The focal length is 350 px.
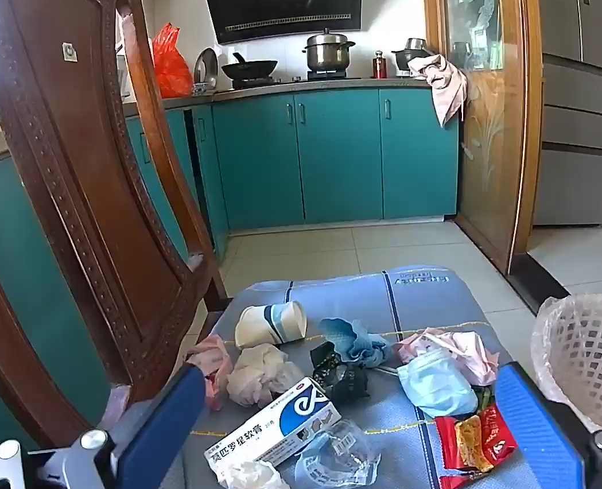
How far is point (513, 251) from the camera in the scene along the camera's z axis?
122.6 centimetres

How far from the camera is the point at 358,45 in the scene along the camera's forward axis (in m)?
1.911

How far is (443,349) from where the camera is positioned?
30.4cm

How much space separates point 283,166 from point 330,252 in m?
0.501

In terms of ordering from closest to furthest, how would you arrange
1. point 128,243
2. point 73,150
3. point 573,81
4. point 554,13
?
point 73,150
point 128,243
point 554,13
point 573,81

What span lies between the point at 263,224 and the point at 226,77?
3.086ft

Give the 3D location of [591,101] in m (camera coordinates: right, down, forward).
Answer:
(1.528, -0.828, 1.302)

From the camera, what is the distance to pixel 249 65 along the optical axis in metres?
1.699

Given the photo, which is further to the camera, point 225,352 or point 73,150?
point 225,352

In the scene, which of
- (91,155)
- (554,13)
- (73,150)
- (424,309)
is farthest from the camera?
(554,13)

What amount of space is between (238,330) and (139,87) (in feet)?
1.179

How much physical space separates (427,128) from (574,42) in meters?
1.004

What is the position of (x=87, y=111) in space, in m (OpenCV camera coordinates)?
(-0.221, -0.136, 0.292)

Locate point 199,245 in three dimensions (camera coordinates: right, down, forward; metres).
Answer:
(-0.152, 0.000, 0.516)

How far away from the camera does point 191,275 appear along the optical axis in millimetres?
463

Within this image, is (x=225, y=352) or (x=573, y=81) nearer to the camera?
(x=225, y=352)

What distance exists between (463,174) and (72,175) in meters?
1.802

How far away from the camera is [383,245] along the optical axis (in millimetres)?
1646

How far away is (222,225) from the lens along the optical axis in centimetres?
175.4

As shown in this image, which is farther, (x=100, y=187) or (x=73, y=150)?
(x=100, y=187)

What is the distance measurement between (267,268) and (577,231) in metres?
1.777

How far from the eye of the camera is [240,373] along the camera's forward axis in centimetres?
34.4

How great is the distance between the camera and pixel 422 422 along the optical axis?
0.983 feet
